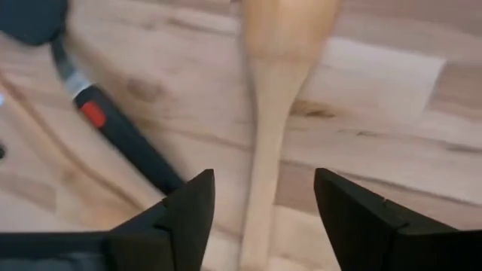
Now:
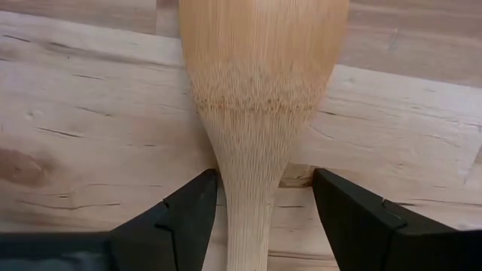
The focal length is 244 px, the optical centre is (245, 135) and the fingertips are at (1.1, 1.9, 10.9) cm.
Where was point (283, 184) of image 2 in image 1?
[294, 112]
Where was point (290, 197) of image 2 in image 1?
[298, 122]
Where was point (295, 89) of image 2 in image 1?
[303, 48]
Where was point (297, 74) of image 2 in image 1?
[305, 38]
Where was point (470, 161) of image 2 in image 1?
[421, 107]
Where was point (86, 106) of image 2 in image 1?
[187, 56]
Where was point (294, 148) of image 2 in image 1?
[300, 87]
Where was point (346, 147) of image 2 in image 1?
[337, 90]
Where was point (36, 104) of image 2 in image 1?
[160, 54]
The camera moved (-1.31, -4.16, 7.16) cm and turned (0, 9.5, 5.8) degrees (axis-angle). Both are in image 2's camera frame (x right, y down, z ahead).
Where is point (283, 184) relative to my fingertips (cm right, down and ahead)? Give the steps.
In image 1: (294, 112)
Lens distortion: small
With the camera's turn undone = (294, 112) rotated by (0, -9.5, -5.8) degrees = (250, 110)
Disparity in y = 110 - 184 = -74 px
Pixels from centre = 110 - 135 = -25 px
Depth = (focal length * move down - pixels from centre * move ahead) / disparity = (244 * (-4.16) - (-25) * 7.16) / (-74) = (-1015.04 - (-179)) / (-74) = -836.04 / (-74) = 11.3 cm
Right of the camera = (x - centre x) * depth / focal length = (283 - 245) * 11.3 / 244 = 1.8 cm
Down from the camera = (y - centre y) * depth / focal length = (184 - 135) * 11.3 / 244 = 2.3 cm
From the fingertips = (right, down, depth) - fingertips = (1.8, 2.3, 11.3) - (1.1, 1.9, 10.9) = (0.7, 0.4, 0.4) cm
Would the fingertips close on that exact spot? yes
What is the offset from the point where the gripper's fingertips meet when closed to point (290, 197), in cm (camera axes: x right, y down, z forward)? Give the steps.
In image 1: (298, 122)
Lens distortion: small
With the camera's turn undone = (298, 122) rotated by (0, -9.5, -5.8) degrees = (255, 119)
Disparity in y = 119 - 197 = -78 px
Pixels from centre = 119 - 135 = -16 px
Depth = (focal length * move down - pixels from centre * move ahead) / disparity = (244 * (-4.16) - (-16) * 7.16) / (-78) = (-1015.04 - (-114.56)) / (-78) = -900.48 / (-78) = 11.5 cm
Right of the camera = (x - centre x) * depth / focal length = (290 - 245) * 11.5 / 244 = 2.1 cm
Down from the camera = (y - centre y) * depth / focal length = (197 - 135) * 11.5 / 244 = 2.9 cm
From the fingertips = (right, down, depth) - fingertips = (2.1, 2.9, 11.5) - (1.1, 1.9, 10.9) = (1.0, 1.0, 0.6) cm
Would the fingertips close on that exact spot? maybe
